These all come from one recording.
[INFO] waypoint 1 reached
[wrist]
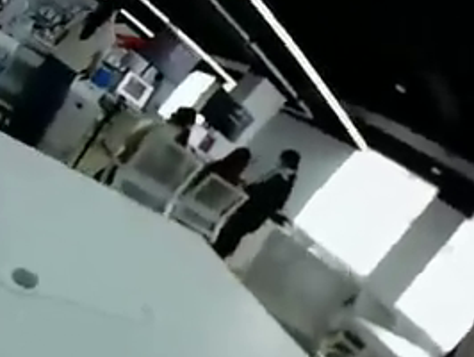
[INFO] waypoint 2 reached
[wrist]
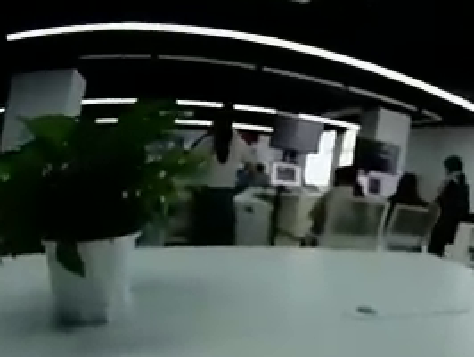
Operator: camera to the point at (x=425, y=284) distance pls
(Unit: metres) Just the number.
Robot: 0.83
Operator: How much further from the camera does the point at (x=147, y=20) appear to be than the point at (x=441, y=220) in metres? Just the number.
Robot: 0.51
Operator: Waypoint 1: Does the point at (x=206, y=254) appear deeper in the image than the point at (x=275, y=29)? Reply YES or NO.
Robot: NO
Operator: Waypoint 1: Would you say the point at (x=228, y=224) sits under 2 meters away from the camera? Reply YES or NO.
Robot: NO
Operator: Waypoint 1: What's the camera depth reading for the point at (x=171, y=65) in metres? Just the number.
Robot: 3.28
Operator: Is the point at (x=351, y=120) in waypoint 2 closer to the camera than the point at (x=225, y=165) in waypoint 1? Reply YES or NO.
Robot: NO
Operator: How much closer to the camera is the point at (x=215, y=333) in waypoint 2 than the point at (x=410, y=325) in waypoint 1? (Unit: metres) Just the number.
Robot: 3.32
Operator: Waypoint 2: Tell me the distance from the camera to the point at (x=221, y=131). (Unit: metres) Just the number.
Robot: 2.92
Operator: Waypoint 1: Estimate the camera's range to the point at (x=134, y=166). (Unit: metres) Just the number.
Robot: 2.44
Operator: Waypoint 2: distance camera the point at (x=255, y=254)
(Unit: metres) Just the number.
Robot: 1.04
